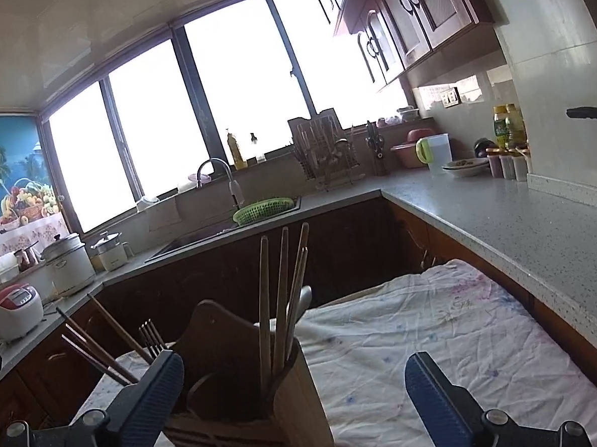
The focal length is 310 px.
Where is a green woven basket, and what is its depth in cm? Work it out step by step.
Location: (259, 210)
Endpoints: (233, 220), (292, 199)
Size in pixels = sqrt((292 - 233)**2 + (220 - 199)**2) = 63 px
Real size ~ 28.8 cm
Depth = focal length * real size / size in pixels = 310 * 28.8 / 63 = 141.7 cm
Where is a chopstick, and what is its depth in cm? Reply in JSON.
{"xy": [124, 335], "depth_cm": 26.0}
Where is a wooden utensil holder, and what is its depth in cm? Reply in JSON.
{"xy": [289, 446], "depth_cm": 19.9}
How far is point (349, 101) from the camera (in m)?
1.695
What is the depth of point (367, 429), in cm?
28.2
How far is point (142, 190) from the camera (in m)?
1.946
